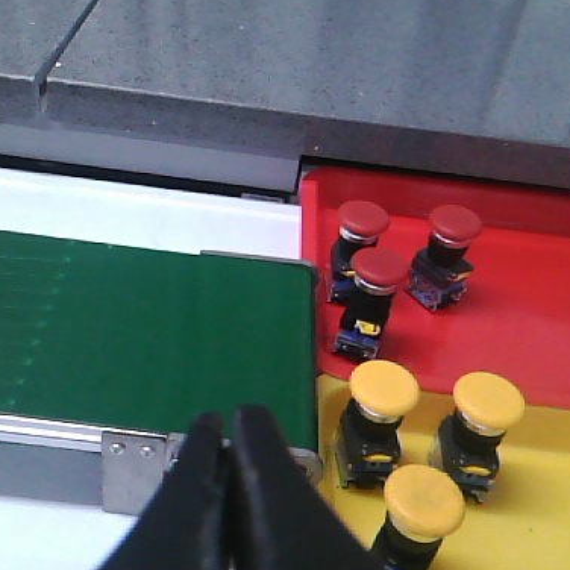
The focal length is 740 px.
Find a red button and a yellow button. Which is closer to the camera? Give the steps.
Red button: pixel (361, 217), depth ~ 53.0 cm
Yellow button: pixel (490, 402), depth ~ 40.5 cm
Comparison: 40.5 < 53.0
Closer to the camera: yellow button
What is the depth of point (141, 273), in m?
0.474
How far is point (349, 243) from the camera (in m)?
0.534
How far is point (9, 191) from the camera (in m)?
0.652
